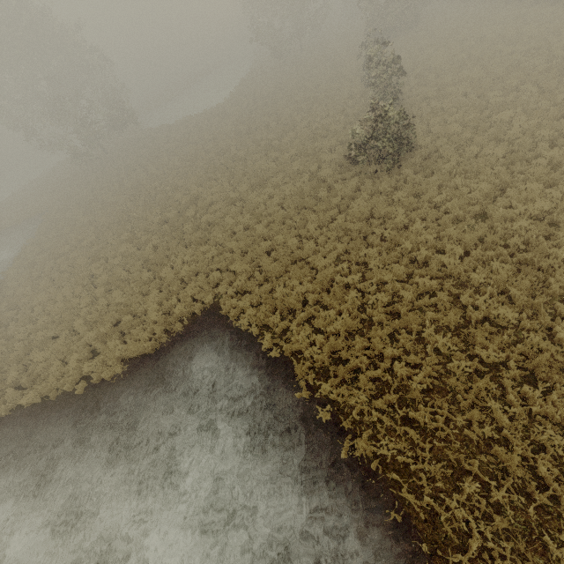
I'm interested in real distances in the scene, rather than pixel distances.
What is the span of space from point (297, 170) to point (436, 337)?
43.7 feet

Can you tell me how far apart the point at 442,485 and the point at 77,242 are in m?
26.2

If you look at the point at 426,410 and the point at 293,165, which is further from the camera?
the point at 293,165

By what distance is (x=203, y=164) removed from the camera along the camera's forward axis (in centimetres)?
2348

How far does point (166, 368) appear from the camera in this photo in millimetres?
10883

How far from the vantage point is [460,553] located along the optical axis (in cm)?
531

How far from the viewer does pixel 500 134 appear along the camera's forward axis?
12.6 m

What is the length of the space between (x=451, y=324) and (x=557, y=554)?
15.4 feet

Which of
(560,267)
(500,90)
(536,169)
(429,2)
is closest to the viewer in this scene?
(560,267)

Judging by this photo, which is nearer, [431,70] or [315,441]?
[315,441]

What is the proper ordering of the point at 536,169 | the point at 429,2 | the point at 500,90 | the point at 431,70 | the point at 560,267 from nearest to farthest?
the point at 560,267 → the point at 536,169 → the point at 500,90 → the point at 431,70 → the point at 429,2

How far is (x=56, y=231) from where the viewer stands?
25484 millimetres

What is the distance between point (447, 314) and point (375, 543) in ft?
19.6

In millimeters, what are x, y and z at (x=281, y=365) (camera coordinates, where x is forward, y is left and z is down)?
(9273, 14, 2739)

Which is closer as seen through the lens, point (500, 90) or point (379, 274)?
point (379, 274)

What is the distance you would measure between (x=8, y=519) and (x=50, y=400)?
12.9 ft

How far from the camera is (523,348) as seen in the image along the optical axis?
704 cm

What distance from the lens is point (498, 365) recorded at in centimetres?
717

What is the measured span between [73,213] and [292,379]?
94.7 ft

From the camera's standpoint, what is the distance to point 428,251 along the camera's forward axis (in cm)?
990

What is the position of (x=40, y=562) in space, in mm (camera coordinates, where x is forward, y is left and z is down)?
(7988, 6827, 7951)
